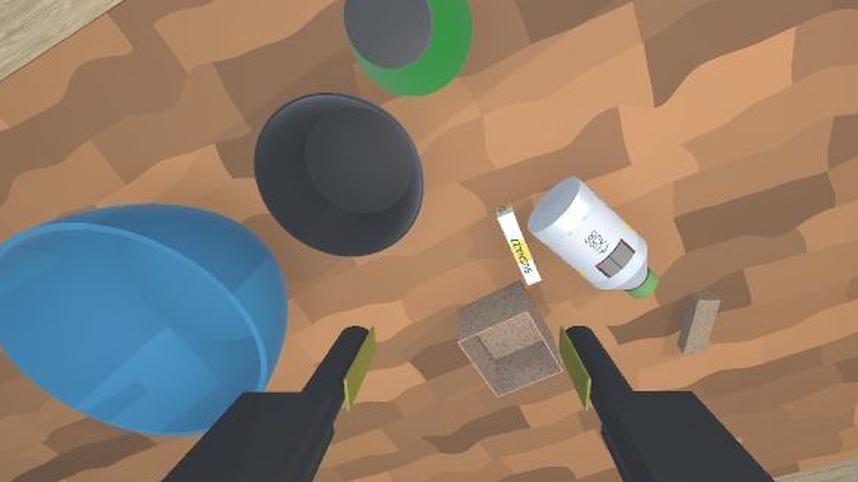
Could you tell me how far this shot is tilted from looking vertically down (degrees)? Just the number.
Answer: 26
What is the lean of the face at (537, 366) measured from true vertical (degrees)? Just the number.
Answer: 0
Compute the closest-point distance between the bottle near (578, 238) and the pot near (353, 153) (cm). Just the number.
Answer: 9.6
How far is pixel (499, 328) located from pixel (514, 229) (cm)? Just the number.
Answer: 12.8
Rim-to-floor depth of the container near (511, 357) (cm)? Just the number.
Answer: 5.3
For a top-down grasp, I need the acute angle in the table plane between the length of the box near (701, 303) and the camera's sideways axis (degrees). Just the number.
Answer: 86
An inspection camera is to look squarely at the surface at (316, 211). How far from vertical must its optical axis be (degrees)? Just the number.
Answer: 73
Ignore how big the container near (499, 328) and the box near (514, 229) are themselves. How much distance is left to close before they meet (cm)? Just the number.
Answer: 0.8
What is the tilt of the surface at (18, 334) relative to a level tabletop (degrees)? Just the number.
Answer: 88
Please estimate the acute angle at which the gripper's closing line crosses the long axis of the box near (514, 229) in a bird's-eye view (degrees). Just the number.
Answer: 66
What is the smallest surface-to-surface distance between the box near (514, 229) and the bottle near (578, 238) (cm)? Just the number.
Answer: 0.7
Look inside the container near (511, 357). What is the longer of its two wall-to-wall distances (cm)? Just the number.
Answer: 7.9
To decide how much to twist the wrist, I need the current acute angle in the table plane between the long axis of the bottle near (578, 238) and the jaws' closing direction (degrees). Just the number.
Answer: 41
